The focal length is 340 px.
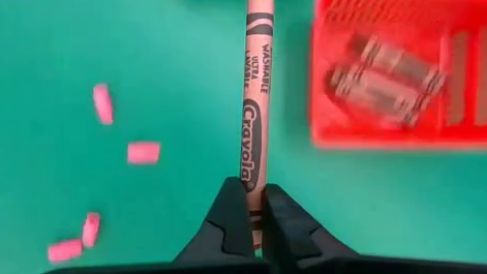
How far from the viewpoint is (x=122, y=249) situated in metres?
0.287

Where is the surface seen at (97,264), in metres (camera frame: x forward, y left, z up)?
(0.284, 0.129, -0.112)

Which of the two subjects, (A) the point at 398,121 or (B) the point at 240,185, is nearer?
(B) the point at 240,185

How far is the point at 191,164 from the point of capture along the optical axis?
292 millimetres

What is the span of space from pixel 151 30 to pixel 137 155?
0.108 meters

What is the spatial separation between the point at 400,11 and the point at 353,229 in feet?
0.637

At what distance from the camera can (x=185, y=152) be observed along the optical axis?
0.291m

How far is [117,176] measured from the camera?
0.284 metres

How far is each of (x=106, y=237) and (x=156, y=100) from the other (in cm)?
12.7

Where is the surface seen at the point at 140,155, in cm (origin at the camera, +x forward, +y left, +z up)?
(28.5, 8.9, -1.6)

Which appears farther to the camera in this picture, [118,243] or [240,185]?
[118,243]

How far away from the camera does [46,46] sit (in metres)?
0.272

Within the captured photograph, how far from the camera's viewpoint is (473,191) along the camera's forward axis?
0.330 metres

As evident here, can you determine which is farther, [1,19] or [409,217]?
[409,217]

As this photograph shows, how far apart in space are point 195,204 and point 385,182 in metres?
0.177

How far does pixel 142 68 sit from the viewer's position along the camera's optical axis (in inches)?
11.16

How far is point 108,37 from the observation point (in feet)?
0.914
